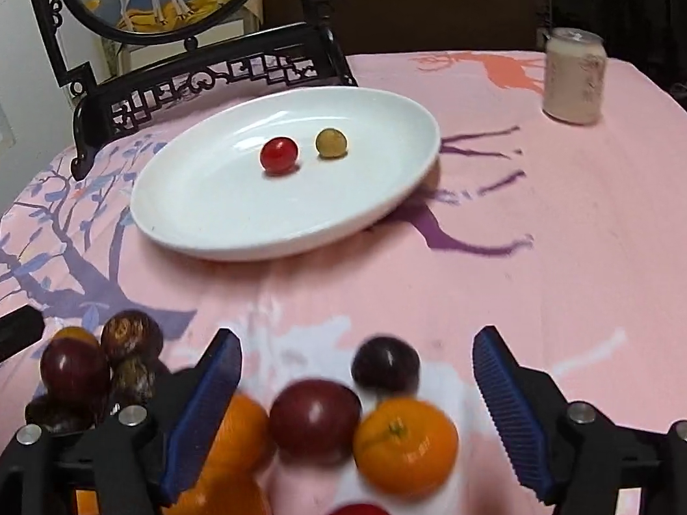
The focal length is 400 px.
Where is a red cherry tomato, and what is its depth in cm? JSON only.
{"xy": [279, 155], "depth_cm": 31.9}
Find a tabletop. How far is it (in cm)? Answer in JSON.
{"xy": [625, 262], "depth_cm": 20.8}
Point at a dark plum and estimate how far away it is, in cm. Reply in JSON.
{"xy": [315, 421], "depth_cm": 14.0}
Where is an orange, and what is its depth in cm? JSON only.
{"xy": [405, 445], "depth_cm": 12.5}
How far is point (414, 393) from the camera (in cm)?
17.3
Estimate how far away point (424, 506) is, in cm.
13.1
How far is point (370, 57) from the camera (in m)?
0.589
